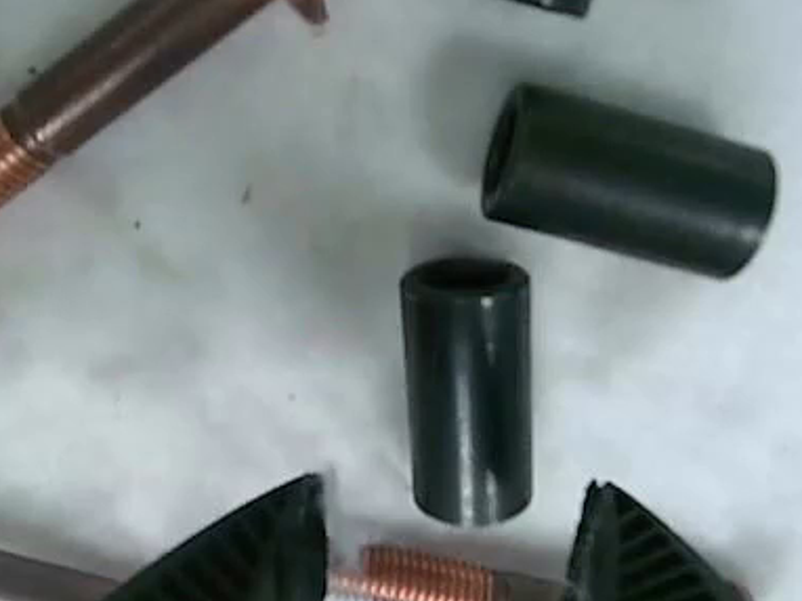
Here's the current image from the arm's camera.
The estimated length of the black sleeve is 0.038 metres.
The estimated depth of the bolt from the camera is 0.147 metres.
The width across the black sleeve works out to 0.017 metres.
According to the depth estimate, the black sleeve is 0.127 metres from the camera.
